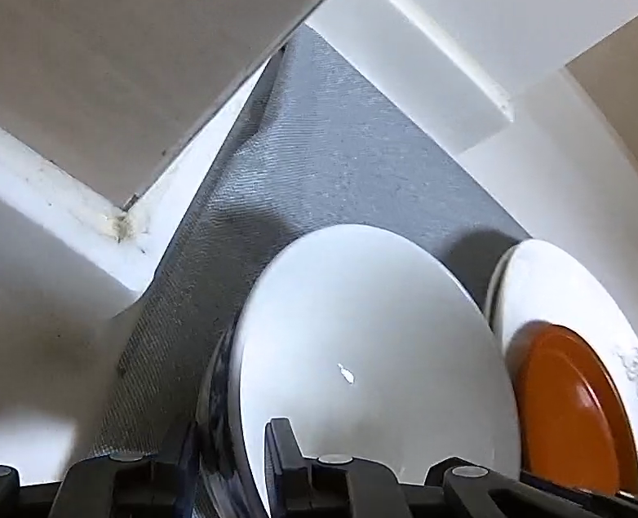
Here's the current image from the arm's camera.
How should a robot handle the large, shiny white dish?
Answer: Grip the rim gently and lift slowly.
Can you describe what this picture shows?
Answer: Black gripper parts are in front of white and orange-brown dishes, with a grey textured mat and white cabinet-like surfaces around them.
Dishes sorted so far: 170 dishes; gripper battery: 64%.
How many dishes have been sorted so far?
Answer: 170 dishes
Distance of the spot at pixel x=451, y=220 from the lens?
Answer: Estimated at 32.8 centimeters.
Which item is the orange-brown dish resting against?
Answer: It is resting against a white dish on the right.
